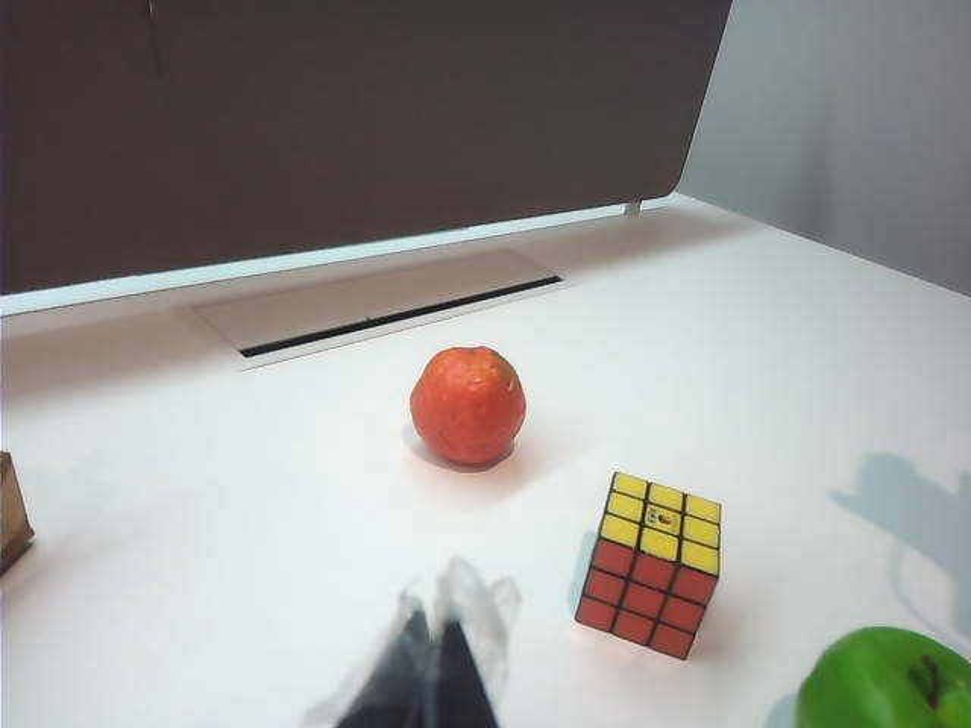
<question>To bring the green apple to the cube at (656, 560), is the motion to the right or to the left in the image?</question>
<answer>left</answer>
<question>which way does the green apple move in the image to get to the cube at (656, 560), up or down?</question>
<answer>up</answer>
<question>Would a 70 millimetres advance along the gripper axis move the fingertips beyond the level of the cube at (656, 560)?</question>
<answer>no</answer>
